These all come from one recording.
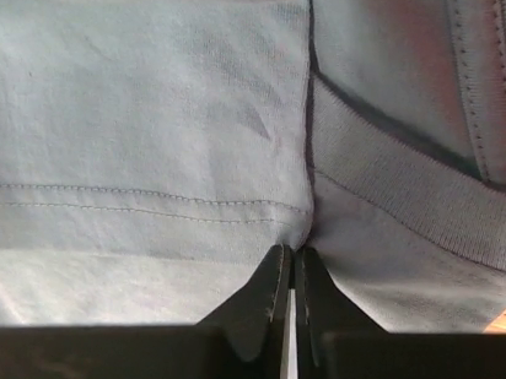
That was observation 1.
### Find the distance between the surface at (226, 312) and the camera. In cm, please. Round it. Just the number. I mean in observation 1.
9

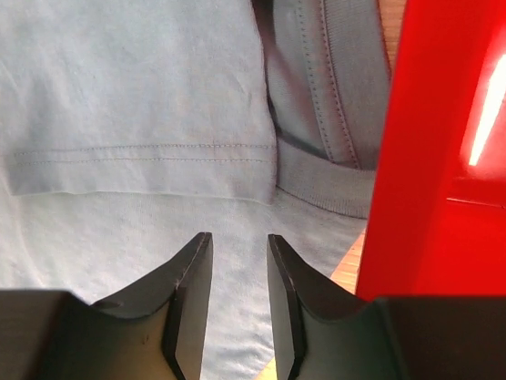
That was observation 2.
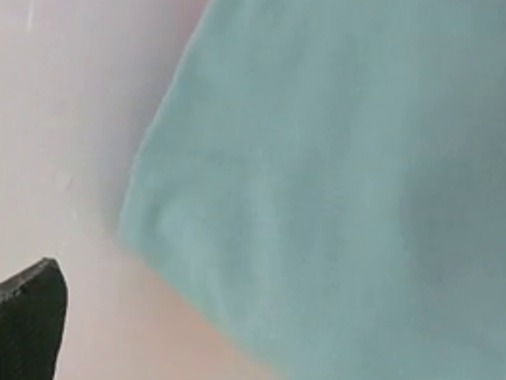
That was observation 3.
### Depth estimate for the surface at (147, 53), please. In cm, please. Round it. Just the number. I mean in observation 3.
40

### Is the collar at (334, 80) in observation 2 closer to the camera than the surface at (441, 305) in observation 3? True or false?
True

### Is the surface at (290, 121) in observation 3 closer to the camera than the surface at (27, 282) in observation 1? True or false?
False

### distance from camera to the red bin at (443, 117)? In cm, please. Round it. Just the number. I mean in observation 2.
7

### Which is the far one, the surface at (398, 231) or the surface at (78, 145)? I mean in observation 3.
surface at (78, 145)

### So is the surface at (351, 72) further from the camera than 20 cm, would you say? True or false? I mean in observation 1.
False

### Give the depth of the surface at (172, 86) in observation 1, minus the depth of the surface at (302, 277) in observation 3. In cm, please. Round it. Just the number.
-20

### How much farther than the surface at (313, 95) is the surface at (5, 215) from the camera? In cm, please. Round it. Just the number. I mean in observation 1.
6

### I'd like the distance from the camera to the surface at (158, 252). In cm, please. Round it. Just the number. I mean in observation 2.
21

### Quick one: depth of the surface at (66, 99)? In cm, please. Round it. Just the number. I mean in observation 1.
16

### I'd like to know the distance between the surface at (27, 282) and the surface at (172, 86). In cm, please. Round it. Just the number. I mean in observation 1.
15

